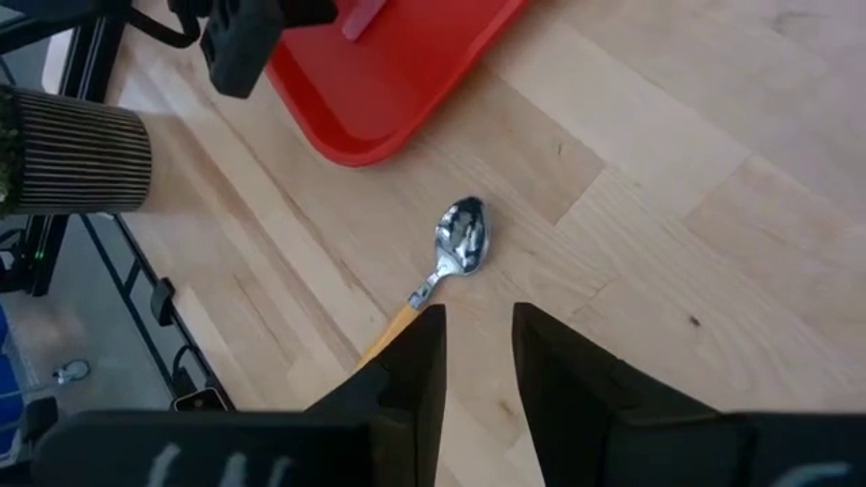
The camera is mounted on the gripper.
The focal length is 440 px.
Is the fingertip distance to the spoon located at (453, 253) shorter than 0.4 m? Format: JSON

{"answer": true}

